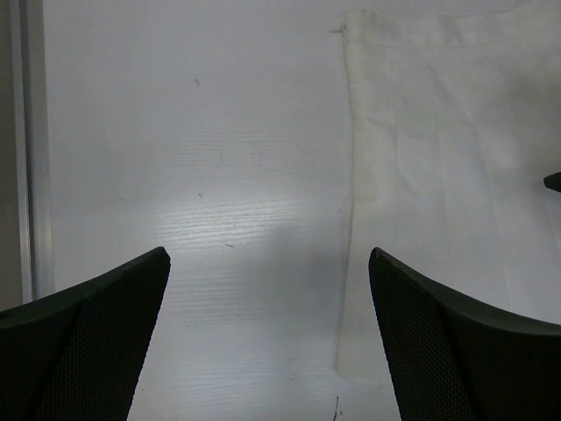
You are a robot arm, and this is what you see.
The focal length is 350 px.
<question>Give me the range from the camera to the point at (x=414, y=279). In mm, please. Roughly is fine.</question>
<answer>around 105mm</answer>
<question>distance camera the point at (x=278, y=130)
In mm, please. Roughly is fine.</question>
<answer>around 345mm</answer>
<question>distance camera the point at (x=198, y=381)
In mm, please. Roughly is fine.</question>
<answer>around 330mm</answer>
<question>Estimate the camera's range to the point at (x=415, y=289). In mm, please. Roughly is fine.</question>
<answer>around 96mm</answer>
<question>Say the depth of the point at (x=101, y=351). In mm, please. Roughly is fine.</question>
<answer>around 93mm</answer>
